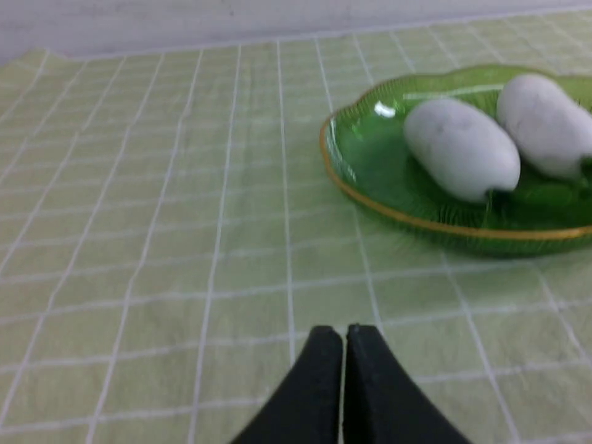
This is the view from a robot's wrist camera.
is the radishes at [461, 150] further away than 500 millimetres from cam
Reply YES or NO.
NO
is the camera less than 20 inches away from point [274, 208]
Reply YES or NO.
YES
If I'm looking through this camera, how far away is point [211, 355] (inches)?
11.7 inches
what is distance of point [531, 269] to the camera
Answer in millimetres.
321 millimetres
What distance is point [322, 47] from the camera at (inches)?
26.8 inches
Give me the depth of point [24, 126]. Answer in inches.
22.4 inches
